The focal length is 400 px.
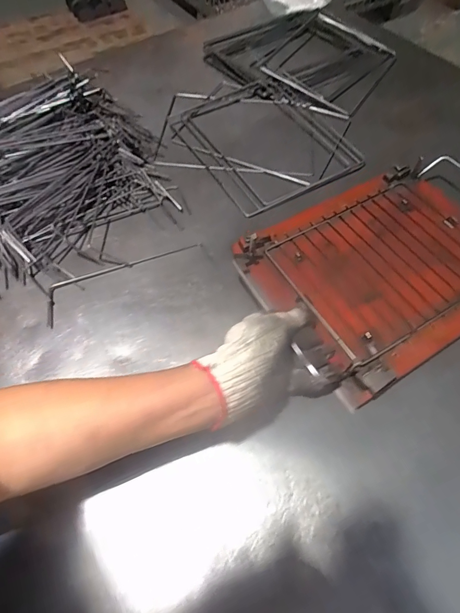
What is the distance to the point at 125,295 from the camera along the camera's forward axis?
479 millimetres

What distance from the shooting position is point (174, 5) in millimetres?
2230

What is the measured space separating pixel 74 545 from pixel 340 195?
1.683 feet

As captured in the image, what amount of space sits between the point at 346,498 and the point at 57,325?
14.15 inches

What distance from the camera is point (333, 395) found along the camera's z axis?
0.41m

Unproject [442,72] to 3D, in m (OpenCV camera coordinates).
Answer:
(0.374, -0.413, 0.698)

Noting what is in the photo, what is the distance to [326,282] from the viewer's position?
0.48m

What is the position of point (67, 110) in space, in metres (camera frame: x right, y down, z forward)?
(-0.242, -0.292, 0.587)

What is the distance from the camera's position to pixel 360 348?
42.7 cm

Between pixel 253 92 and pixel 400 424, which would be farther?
pixel 253 92

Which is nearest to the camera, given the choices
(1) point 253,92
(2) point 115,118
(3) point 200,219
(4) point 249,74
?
(3) point 200,219

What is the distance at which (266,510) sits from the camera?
36.6 cm

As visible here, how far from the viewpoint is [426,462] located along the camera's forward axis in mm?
380

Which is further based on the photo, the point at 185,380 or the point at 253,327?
the point at 253,327

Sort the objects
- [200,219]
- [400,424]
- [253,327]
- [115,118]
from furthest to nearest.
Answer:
[115,118] → [200,219] → [400,424] → [253,327]

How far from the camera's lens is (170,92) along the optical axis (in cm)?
70.2

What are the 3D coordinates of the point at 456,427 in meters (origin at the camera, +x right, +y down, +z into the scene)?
(0.228, 0.122, 0.398)

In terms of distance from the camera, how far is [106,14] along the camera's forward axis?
1984 mm

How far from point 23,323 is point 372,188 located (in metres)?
0.49

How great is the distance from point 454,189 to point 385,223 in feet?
0.40

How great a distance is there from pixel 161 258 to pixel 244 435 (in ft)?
0.80

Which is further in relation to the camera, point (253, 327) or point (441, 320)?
point (441, 320)

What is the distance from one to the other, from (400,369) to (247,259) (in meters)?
0.21
